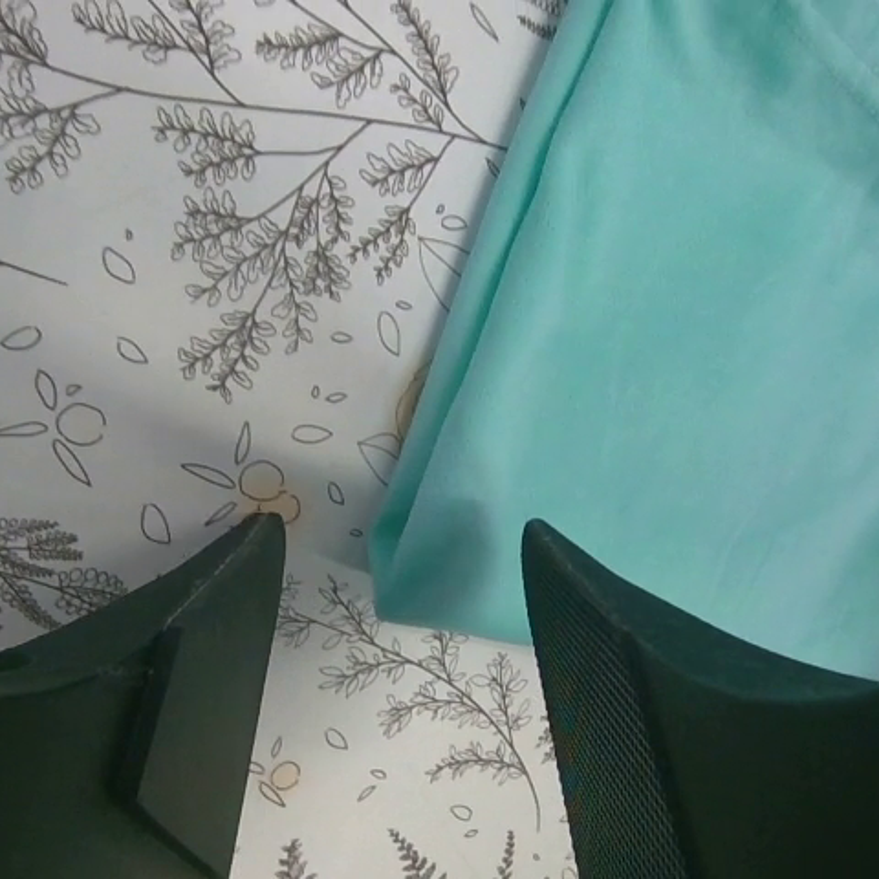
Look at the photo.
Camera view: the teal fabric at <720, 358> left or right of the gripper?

right

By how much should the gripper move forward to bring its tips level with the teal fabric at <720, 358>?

6.3 cm

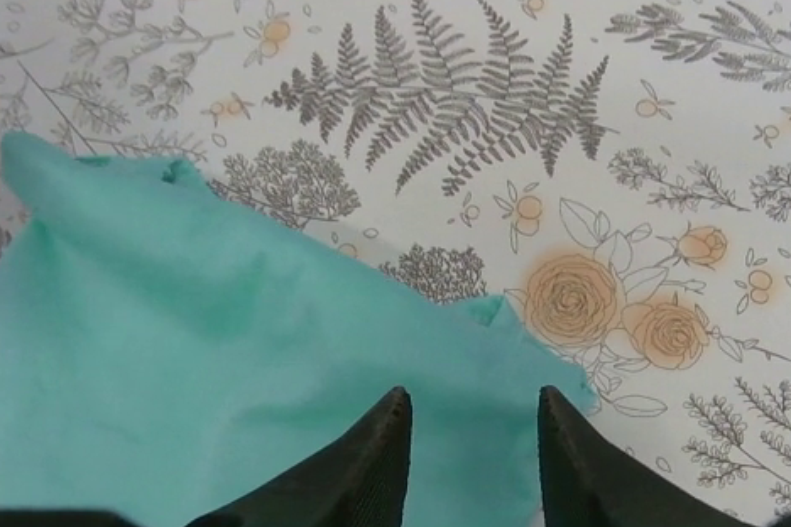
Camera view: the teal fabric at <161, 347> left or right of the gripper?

left

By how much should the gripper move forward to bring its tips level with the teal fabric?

7.5 cm

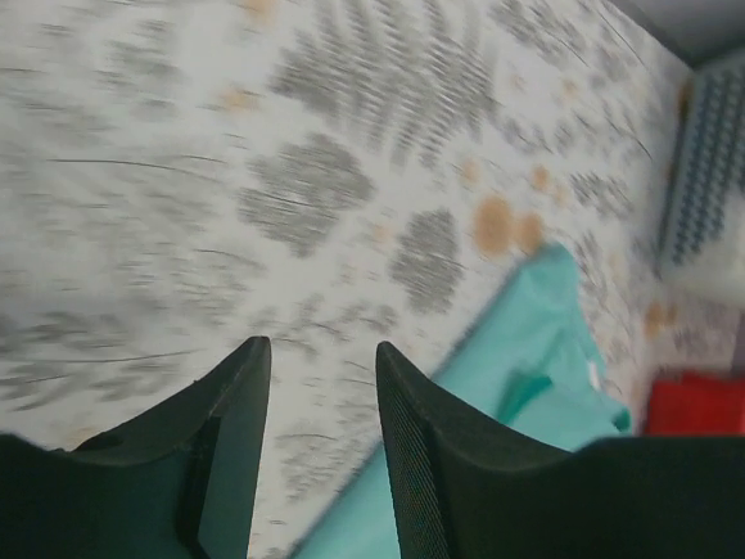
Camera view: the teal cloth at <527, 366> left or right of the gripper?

right

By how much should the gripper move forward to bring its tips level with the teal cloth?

10.0 cm

